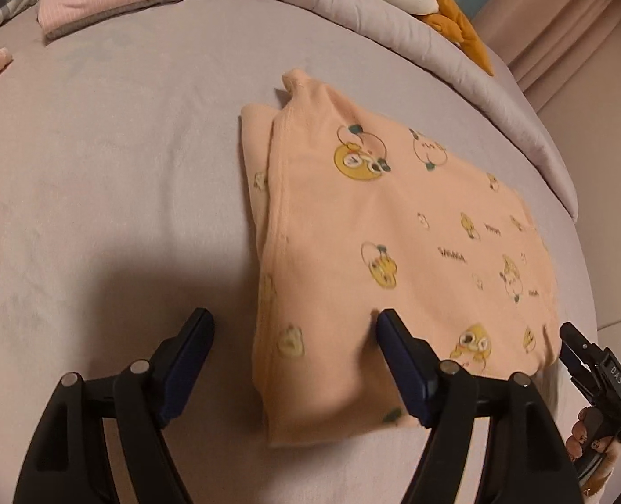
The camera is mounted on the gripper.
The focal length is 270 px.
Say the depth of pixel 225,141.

approx. 148 mm

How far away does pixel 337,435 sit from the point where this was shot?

approx. 95 mm

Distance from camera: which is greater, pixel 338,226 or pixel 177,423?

pixel 338,226

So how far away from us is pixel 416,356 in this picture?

approx. 82 mm

